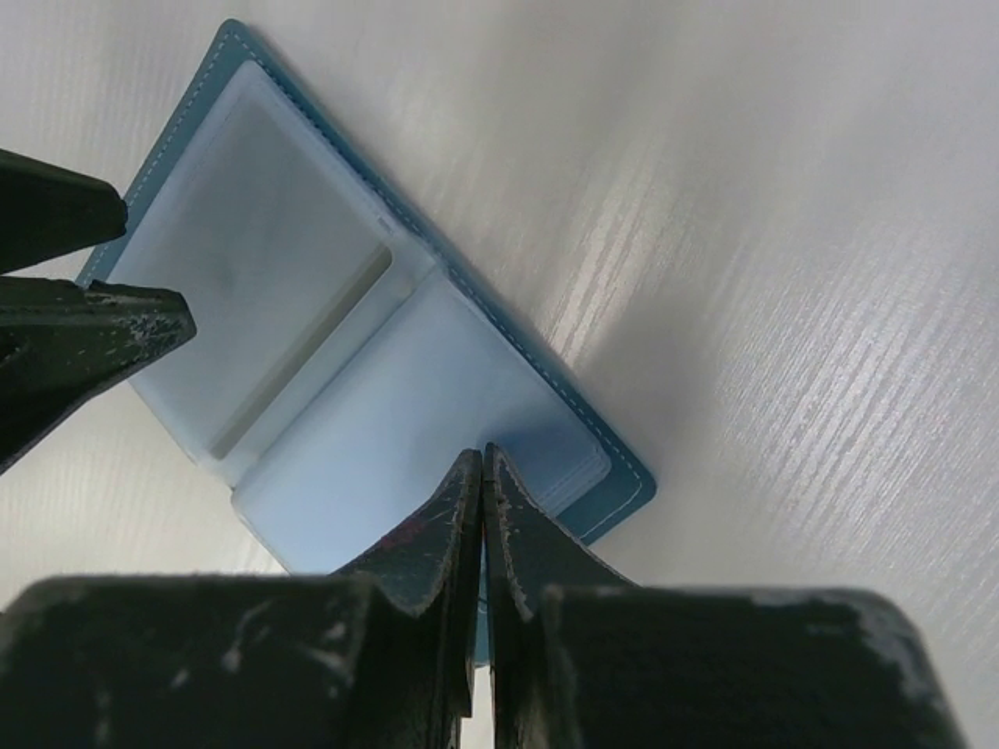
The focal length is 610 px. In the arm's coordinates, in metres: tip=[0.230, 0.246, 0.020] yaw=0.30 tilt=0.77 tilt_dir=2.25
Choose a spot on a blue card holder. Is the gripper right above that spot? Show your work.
Blue card holder: pixel (351, 358)
Spot straight below the gripper: (495, 453)
Error right in the picture ≈ -0.034 m
Error up in the picture ≈ 0.024 m
Picture right, in the arm's axes = (cos(yaw), sin(yaw)) = (cos(0.30), sin(0.30)) = (0.955, 0.296)
Picture up, in the arm's axes = (-sin(yaw), cos(yaw)) = (-0.296, 0.955)
Move = error right × picture right + error up × picture up = -0.034 × (0.955, 0.296) + 0.024 × (-0.296, 0.955) = (-0.040, 0.013) m
New position = tip + move = (0.230, 0.246) + (-0.040, 0.013) = (0.190, 0.259) m
Length of the move = √((-0.040)² + 0.013²) = 0.042 m
Lined up (within 0.02 m)? 0.042 ≥ 0.02, so no
